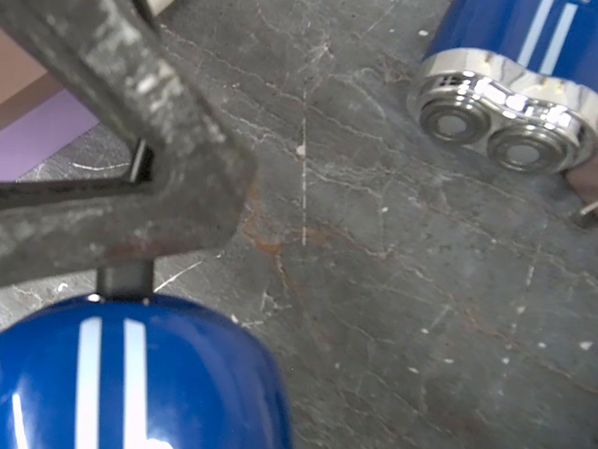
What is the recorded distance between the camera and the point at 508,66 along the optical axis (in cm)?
18.7

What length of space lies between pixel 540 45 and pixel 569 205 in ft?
0.18

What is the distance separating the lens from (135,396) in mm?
67

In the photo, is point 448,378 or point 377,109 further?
point 377,109

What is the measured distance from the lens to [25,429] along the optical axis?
0.06 meters

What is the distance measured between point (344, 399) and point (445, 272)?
0.06m

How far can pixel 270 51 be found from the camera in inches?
8.42

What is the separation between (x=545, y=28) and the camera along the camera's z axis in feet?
0.64

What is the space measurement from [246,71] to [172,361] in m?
0.16

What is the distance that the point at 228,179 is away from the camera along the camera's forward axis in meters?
0.07

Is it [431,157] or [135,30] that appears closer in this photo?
[135,30]

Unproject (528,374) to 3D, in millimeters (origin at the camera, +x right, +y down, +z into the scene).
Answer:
(69, 46, 193)

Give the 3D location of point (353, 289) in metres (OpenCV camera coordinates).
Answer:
(0.016, 0.022, 0.190)

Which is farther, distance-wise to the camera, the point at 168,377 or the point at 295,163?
the point at 295,163

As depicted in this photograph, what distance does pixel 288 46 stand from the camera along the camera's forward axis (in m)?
0.22

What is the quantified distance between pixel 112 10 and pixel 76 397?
0.162 ft

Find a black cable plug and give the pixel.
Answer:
(122, 275)

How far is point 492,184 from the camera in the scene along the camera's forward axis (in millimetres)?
213

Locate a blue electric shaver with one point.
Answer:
(122, 438)
